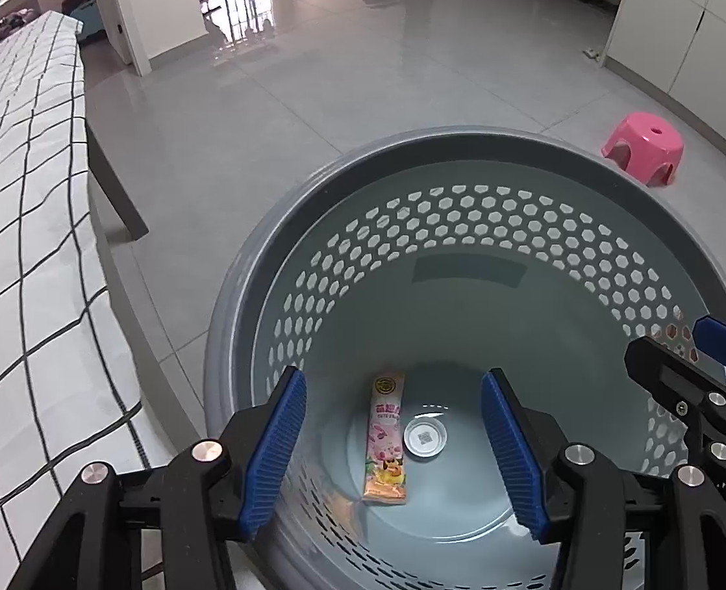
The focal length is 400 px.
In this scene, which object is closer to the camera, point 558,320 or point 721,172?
point 558,320

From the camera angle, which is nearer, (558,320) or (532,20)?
(558,320)

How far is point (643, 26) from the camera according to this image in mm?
1274

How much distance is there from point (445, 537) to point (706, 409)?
11.67 inches

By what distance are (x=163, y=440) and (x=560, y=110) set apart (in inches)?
69.66

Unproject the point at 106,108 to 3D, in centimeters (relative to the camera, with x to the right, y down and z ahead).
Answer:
(-132.8, -91.5, 155.3)

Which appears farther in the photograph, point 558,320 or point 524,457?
point 558,320

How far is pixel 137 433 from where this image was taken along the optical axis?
0.103 m

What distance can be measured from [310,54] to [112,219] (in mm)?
1189

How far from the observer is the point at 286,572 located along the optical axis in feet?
0.323

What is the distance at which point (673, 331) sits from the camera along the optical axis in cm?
18.6

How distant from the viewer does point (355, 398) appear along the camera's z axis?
0.357 metres

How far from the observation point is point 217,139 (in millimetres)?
1330

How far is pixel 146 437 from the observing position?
10.2cm

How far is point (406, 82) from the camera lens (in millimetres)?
1487

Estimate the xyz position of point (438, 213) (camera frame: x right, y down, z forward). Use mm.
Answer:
(48, -52, 246)

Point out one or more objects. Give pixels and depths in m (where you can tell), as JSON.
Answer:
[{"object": "checked counter", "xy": [24, 205]}, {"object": "round white lid", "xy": [425, 438], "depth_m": 0.359}, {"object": "grey basket", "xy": [329, 179], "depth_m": 0.184}, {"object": "pink snack wrapper", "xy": [388, 448], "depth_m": 0.345}]

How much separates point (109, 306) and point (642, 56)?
233.0 centimetres
